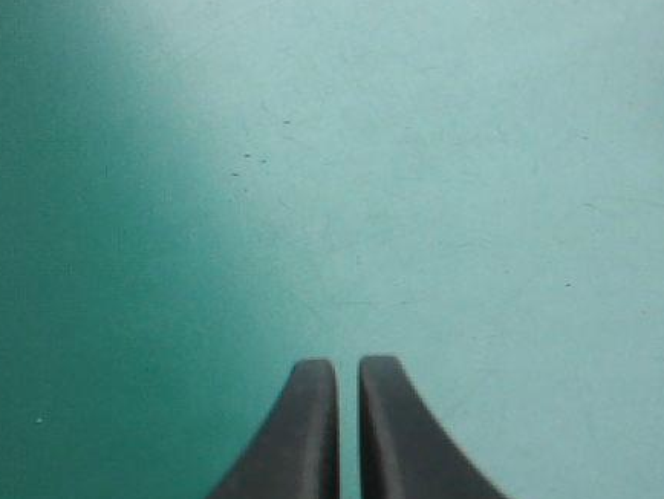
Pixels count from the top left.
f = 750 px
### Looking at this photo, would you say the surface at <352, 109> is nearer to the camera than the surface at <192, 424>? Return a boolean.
false

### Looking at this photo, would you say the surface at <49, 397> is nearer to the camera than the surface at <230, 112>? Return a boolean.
true

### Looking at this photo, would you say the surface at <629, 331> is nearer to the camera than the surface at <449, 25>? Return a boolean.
true

